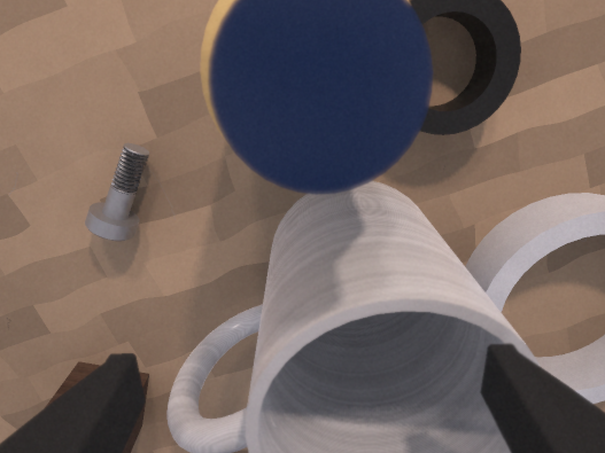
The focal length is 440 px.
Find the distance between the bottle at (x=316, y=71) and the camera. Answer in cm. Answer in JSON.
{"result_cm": 5.9}

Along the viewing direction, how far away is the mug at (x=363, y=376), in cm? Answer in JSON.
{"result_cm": 17.3}

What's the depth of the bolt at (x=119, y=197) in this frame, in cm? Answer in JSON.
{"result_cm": 17.2}

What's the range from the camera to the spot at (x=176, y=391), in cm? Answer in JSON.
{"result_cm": 14.8}

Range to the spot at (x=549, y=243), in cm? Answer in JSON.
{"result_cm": 16.9}

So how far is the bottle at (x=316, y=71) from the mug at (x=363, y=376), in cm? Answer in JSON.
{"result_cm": 14.1}

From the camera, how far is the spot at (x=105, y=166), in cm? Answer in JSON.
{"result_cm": 18.2}

